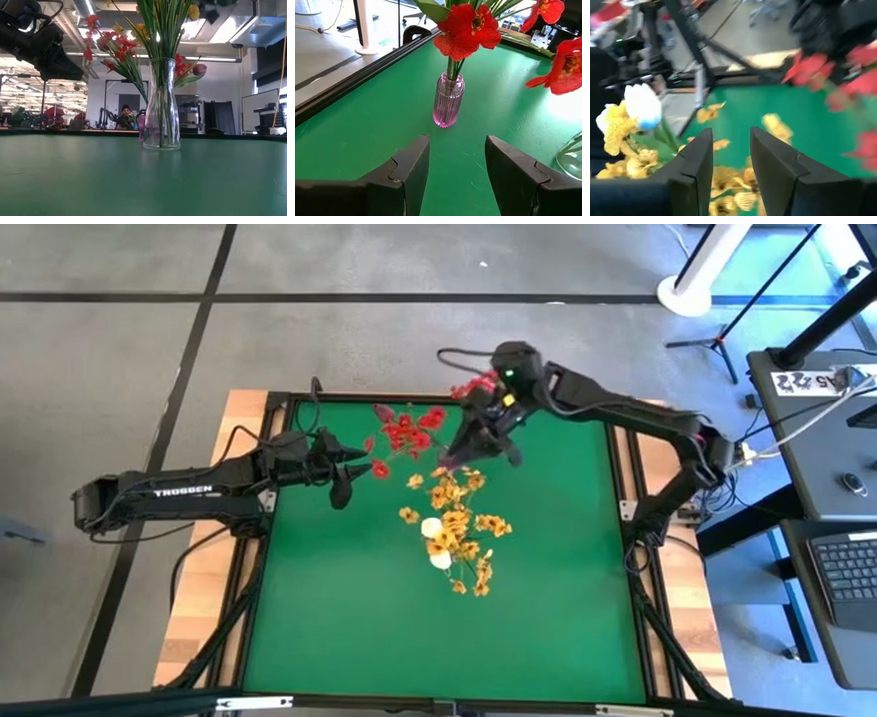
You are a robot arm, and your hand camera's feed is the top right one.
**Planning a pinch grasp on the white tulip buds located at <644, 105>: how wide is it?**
Approx. 35 millimetres.

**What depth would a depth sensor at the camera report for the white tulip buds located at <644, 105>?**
Approx. 199 millimetres.

